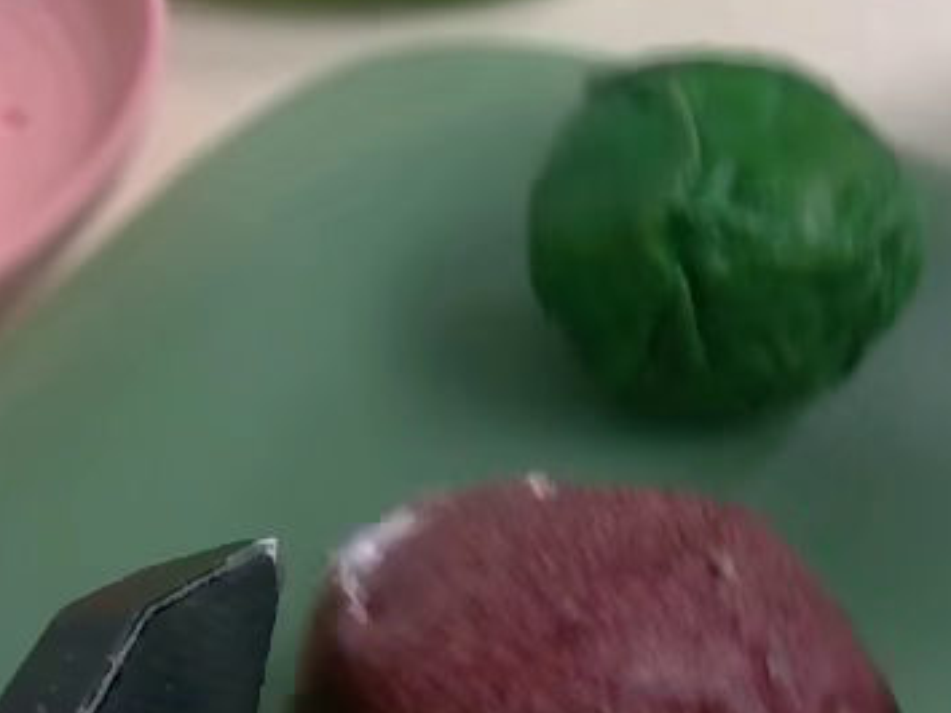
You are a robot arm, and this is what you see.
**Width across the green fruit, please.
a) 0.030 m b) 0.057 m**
b) 0.057 m

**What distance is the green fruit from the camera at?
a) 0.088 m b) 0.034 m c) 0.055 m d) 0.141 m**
d) 0.141 m

